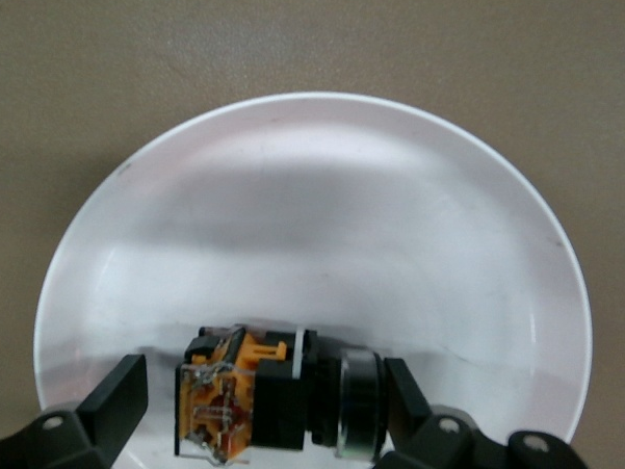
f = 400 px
Q1. In the image, does the gripper appear to the left of the white plate @ column 313, row 178? Return a boolean.
A1. true

Q2. In which vertical direction, as seen in the image, should the gripper move to get closer to the white plate @ column 313, row 178?
A2. up

Q3. Tell me whether the orange switch @ column 272, row 400 needs to go down or up in the image to reach the white plate @ column 313, row 178.
A3. up

